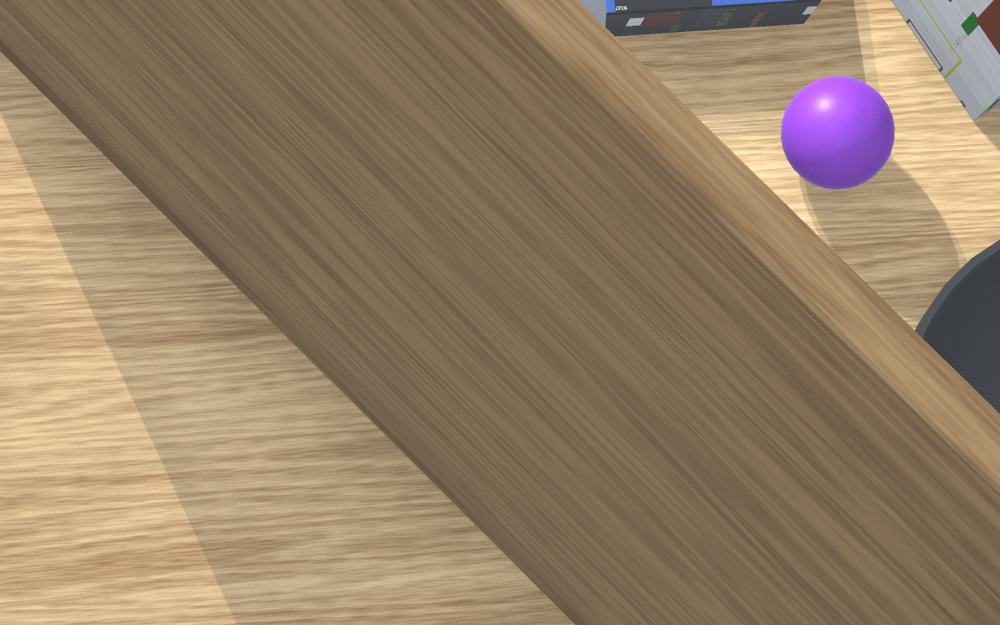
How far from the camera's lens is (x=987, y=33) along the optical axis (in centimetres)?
111.0

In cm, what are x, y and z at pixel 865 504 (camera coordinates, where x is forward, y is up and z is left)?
(75.8, -4.9, -9.3)

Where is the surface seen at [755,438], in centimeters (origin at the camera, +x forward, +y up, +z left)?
(78.5, -3.3, -6.7)

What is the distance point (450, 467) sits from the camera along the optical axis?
105.7cm

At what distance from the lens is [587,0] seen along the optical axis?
36.41 inches

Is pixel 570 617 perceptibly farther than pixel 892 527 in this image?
Yes

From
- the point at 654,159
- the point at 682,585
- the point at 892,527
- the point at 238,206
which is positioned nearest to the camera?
the point at 654,159

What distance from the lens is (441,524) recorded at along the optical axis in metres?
1.093

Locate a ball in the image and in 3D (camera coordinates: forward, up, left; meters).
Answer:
(837, 132), at (1.107, 0.067, -0.125)

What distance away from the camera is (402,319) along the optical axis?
0.959 m

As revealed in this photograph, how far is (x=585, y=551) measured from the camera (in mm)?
1002

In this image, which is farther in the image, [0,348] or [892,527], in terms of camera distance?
[0,348]

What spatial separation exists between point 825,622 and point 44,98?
40.0cm

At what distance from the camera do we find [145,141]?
1042 millimetres

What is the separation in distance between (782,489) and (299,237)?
24.2 cm

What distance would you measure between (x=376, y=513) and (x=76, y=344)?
0.126 m

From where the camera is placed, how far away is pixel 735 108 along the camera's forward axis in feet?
3.766

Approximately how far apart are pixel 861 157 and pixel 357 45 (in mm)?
362
